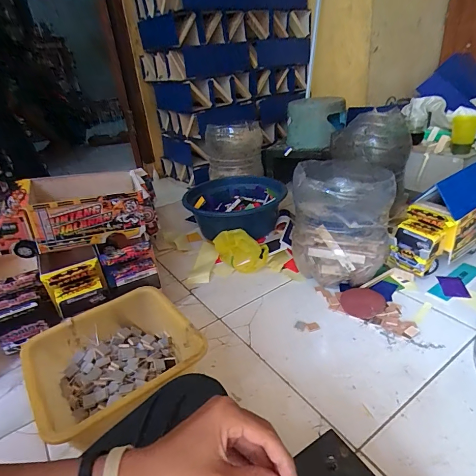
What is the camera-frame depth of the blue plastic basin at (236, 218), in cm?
124.1
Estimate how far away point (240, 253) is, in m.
0.959
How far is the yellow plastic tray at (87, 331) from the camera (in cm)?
63.6
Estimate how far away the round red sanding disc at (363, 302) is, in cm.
79.9
